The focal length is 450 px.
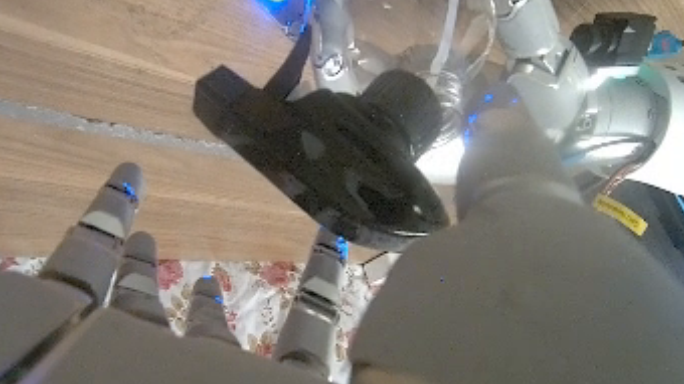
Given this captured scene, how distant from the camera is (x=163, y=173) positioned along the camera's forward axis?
0.45 m

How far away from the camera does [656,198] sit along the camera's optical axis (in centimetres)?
188.7

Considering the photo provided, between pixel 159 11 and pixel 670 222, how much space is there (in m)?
2.07

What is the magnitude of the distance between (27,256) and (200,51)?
14.23 inches

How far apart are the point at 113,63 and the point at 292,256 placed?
518 mm

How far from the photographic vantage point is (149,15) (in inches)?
11.66

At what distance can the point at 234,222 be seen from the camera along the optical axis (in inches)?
23.54

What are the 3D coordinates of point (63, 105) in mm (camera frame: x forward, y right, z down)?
(330, -218, -63)

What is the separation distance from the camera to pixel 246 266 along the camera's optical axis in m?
0.74

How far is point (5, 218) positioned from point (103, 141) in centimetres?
15.6

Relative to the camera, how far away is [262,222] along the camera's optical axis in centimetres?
62.7

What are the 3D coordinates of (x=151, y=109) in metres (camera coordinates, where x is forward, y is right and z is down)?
(0.369, -0.162, -0.064)

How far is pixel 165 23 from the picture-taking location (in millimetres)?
306

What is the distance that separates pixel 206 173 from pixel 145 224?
4.65 inches

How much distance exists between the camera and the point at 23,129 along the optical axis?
336 millimetres

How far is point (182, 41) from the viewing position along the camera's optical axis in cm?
32.4

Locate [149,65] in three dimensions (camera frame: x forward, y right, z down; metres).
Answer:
(0.329, -0.146, -0.088)
